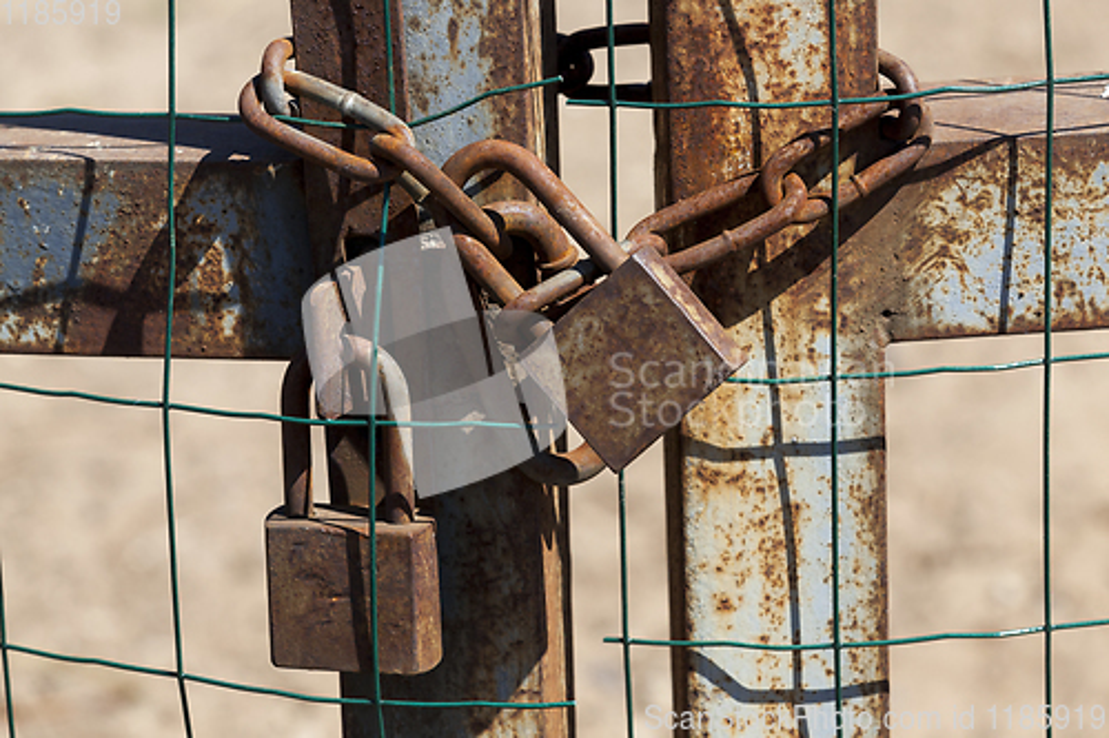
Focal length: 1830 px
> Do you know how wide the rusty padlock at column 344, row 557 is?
56 mm
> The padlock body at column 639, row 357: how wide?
54 mm
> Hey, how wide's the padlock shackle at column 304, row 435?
47 mm
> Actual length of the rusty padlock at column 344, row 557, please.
108 mm
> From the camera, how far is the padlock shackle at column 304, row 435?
624 mm
